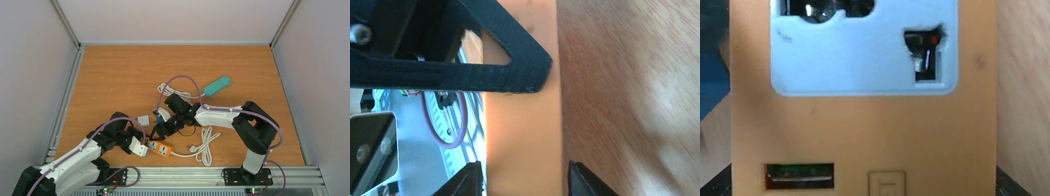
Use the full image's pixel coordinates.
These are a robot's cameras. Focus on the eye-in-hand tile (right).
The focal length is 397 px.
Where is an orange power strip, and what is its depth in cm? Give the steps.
Location: (863, 134)
Opposite edges: (730, 47), (997, 47)
Size in pixels = 997 - 730 = 267 px
Real size ~ 4.9 cm
Distance from the camera = focal length * real size / size in pixels = 397 * 4.9 / 267 = 7.3 cm
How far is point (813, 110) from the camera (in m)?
0.073
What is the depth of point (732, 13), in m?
0.072
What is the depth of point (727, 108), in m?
0.164
